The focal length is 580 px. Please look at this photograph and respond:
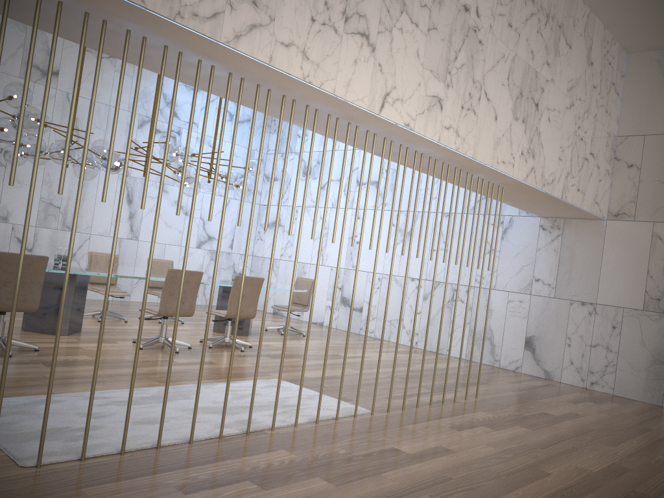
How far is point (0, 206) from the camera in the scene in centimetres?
983

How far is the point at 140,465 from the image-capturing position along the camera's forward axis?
10.8ft

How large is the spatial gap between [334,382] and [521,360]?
4.07m

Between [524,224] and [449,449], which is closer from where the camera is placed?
[449,449]

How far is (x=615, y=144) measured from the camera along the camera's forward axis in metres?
8.49

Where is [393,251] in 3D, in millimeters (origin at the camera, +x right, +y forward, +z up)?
(563, 5224, -21)

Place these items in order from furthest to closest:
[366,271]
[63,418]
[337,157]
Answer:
1. [337,157]
2. [366,271]
3. [63,418]

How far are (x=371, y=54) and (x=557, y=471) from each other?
3412 mm

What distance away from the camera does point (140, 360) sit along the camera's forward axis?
614 cm

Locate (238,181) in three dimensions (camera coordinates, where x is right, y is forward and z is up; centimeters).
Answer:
(-135, 833, 97)

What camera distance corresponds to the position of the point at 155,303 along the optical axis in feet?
39.1

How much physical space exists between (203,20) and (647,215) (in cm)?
715

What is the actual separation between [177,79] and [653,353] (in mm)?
7343

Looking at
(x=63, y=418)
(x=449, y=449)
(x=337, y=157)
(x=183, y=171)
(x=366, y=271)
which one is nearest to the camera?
(x=183, y=171)

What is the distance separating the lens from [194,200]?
3.65 meters

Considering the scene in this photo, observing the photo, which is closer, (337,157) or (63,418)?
(63,418)

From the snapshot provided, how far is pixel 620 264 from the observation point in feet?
27.2

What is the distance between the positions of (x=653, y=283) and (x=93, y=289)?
8.10 m

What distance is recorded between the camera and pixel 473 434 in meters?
4.98

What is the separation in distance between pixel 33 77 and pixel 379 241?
26.5 feet

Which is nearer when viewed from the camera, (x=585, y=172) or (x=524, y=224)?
(x=585, y=172)

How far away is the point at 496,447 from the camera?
4.69m

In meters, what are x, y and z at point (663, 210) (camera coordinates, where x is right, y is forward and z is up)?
(4.61, 8.00, 0.54)
